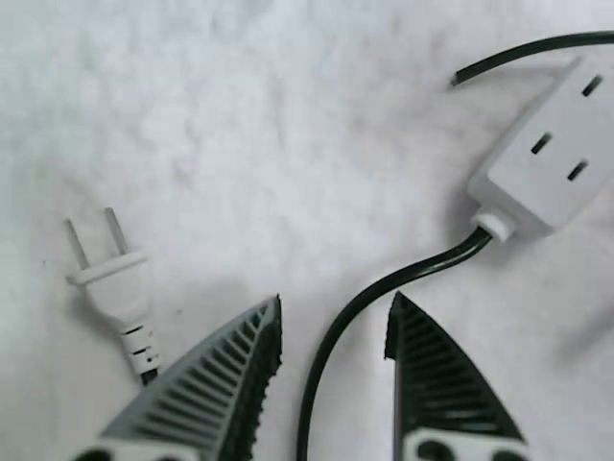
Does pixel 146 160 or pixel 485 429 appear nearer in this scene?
pixel 485 429

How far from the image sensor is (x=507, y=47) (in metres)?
0.131

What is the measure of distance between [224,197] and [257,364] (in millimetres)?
54

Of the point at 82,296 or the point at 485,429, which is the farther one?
the point at 82,296

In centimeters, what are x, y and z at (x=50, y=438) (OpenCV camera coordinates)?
(-7.4, 6.4, 13.1)

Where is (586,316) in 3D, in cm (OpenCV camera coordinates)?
(8.1, 2.6, 12.3)

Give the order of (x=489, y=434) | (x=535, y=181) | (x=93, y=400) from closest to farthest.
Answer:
1. (x=489, y=434)
2. (x=535, y=181)
3. (x=93, y=400)

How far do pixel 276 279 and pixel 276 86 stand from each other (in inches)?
2.36

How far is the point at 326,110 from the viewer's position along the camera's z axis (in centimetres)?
13.5

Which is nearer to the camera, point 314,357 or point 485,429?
point 485,429

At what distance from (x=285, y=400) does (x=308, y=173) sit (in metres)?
0.067

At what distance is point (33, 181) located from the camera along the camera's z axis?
0.464ft

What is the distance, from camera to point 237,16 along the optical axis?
0.141 meters

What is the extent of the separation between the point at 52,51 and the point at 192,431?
131mm

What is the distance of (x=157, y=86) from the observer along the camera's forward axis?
141 mm

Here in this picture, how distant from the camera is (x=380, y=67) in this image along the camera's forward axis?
0.440ft

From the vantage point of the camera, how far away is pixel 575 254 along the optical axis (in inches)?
4.89

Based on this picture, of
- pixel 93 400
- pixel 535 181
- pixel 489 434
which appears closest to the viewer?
pixel 489 434

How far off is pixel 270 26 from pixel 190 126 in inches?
1.60

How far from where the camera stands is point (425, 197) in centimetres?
12.9

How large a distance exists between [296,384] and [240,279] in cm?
3.4

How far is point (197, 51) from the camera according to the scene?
0.462 ft

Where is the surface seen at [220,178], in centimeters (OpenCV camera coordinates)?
(-2.4, -1.5, 13.6)
